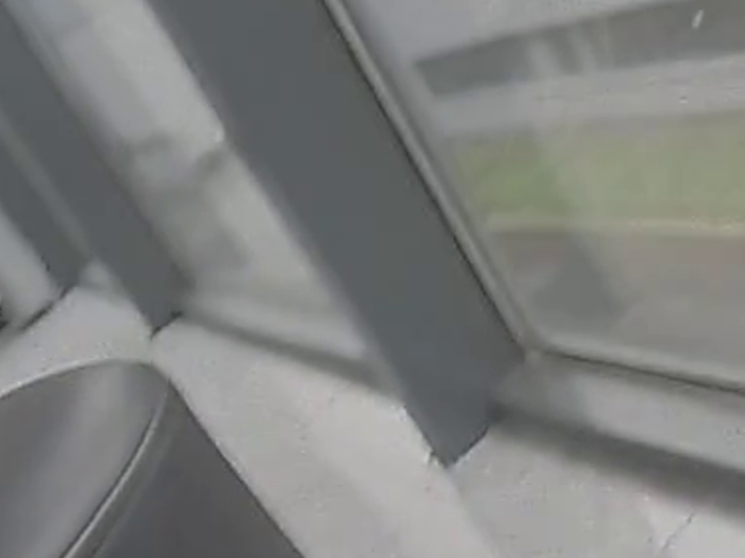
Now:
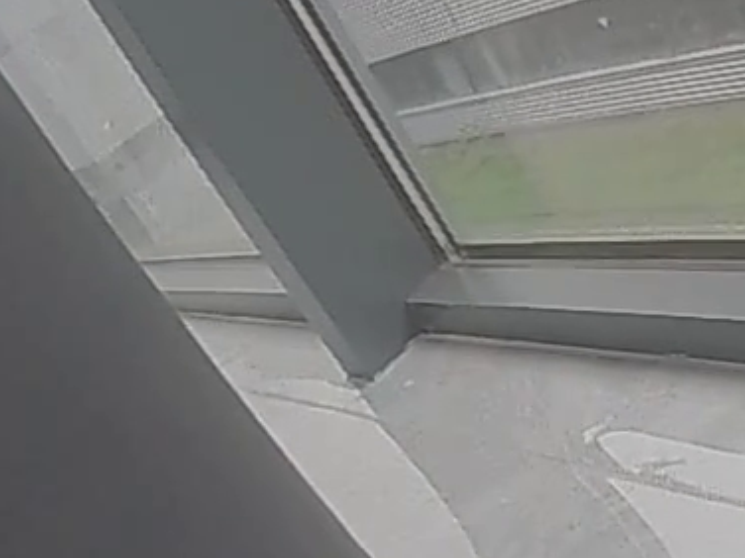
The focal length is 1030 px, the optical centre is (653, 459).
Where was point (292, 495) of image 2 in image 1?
out of view
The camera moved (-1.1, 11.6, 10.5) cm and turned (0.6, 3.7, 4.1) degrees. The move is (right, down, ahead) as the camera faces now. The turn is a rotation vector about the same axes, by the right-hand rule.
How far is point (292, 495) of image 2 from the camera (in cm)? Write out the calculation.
Same point in image 1: out of view, so can't triangulate
Depth ≈ 30.3 cm
